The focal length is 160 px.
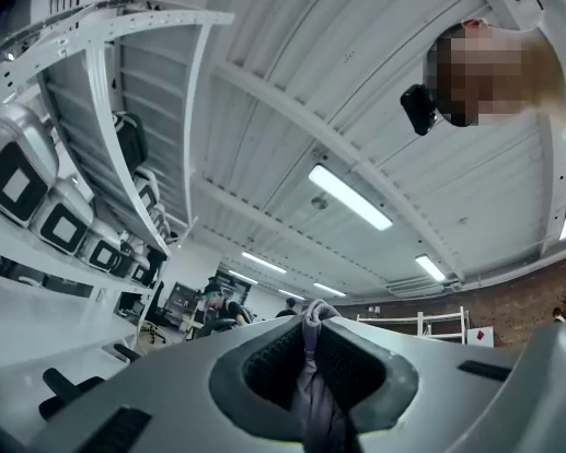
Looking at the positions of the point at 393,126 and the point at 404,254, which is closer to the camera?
the point at 393,126

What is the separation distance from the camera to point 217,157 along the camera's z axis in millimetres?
2300

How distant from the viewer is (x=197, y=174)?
2.725m

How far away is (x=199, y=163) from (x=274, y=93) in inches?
69.37

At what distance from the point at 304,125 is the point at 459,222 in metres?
2.501

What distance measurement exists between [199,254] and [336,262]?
12.861 ft

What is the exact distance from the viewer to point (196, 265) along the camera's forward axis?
4.677 metres

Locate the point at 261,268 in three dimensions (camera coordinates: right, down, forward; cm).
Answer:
(-72.0, 135.0, 523.4)

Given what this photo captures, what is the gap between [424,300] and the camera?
10.330 feet

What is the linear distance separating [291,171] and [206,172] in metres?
1.516

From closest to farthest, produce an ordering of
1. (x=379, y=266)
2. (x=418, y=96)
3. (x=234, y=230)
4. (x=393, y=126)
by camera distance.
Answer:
(x=418, y=96)
(x=393, y=126)
(x=379, y=266)
(x=234, y=230)

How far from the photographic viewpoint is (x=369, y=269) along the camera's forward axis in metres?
3.586

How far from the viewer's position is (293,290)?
16.913ft

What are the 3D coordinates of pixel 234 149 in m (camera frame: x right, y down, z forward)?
(-0.654, -1.024, 2.101)

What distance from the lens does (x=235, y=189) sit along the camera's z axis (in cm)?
278.2

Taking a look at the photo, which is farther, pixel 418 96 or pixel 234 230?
pixel 234 230

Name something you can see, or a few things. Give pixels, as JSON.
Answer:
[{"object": "grey fabric", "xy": [316, 406]}]

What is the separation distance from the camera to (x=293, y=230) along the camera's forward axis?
3.173 meters
